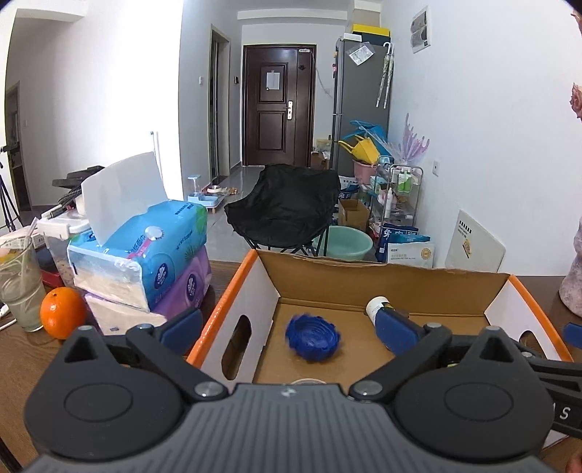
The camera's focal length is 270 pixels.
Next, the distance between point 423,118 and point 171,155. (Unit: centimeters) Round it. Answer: 215 cm
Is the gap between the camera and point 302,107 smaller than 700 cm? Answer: yes
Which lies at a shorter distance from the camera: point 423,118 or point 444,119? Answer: point 444,119
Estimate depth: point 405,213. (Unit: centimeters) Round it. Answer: 177 cm
